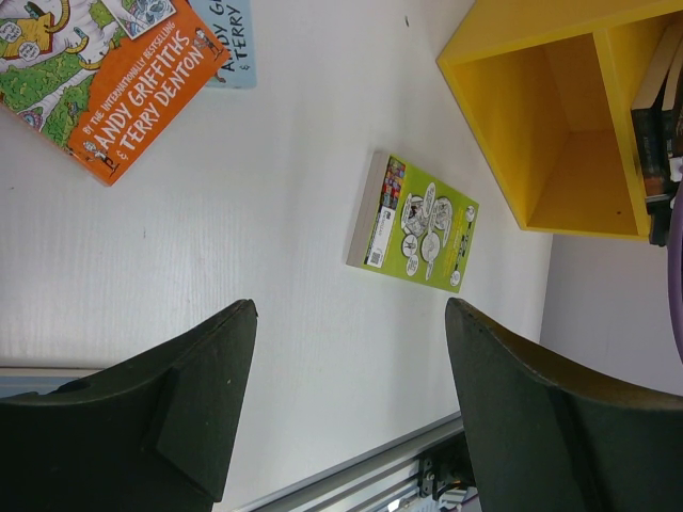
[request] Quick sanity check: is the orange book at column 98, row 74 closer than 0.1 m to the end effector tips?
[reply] Nope.
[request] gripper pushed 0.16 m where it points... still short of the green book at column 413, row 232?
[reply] Yep.
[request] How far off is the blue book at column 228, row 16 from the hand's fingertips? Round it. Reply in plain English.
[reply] Around 0.29 m to the blue book at column 228, row 16.
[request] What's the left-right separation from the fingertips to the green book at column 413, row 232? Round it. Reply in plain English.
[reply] Should be 0.08 m right.
